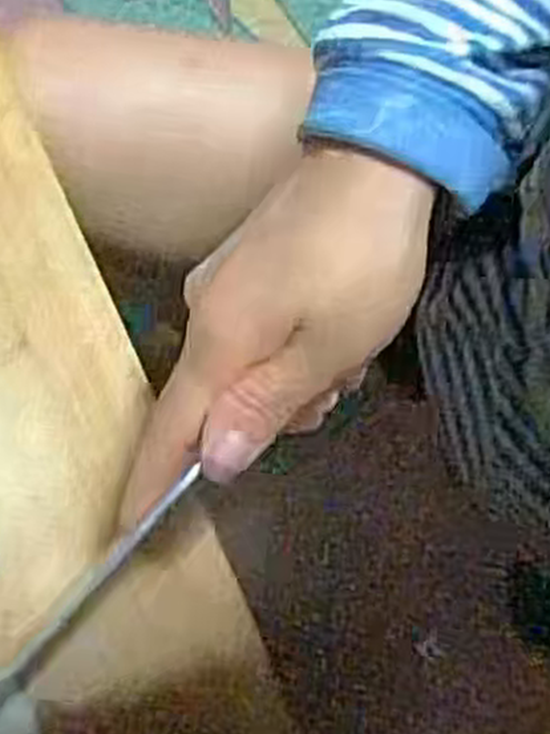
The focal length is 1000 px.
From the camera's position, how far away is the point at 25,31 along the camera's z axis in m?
0.50

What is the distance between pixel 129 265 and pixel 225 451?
0.28m

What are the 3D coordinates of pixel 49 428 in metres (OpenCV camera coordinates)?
(-0.097, 0.027, 0.425)

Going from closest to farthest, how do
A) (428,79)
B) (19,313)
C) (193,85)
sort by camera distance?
(428,79), (19,313), (193,85)

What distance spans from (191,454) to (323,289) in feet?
0.22

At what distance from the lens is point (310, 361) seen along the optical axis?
32.0cm

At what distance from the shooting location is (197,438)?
32.3 centimetres

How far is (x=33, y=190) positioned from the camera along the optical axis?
446mm

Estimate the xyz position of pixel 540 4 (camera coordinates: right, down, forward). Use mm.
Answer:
(81, -112, 314)

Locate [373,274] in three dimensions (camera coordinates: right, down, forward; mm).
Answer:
(31, -29, 319)

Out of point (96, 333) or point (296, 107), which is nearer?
point (96, 333)

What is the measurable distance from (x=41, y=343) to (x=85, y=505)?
0.07m

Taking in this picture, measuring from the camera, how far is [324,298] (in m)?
0.32

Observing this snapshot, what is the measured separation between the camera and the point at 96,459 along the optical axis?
0.42 m

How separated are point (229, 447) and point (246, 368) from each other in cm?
2.6

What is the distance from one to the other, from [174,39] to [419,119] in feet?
0.90

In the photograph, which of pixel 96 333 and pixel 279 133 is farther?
pixel 279 133

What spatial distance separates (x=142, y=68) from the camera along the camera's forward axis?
527 millimetres

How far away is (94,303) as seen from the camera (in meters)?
0.44

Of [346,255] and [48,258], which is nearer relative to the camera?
[346,255]

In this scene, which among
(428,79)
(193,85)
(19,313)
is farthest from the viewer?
(193,85)

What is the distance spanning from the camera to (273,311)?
32.1 centimetres

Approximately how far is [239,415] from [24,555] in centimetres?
14.2
